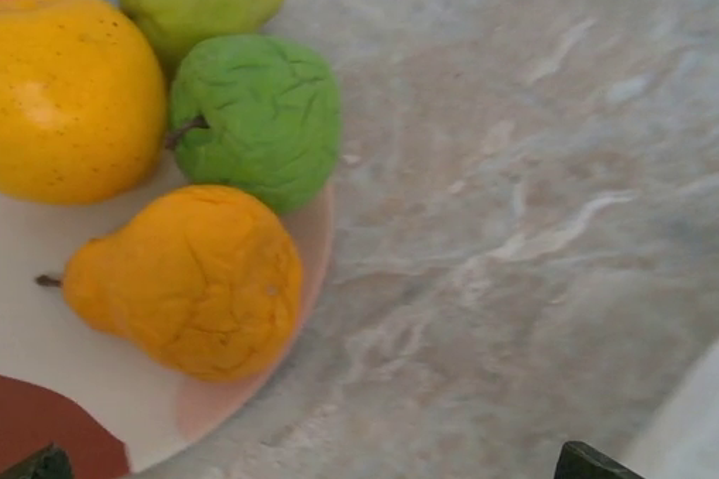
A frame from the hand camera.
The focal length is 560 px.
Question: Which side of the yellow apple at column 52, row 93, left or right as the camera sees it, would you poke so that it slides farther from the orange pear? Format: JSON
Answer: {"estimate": "right"}

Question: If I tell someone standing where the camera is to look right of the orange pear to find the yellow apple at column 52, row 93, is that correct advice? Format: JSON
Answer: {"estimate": "no"}

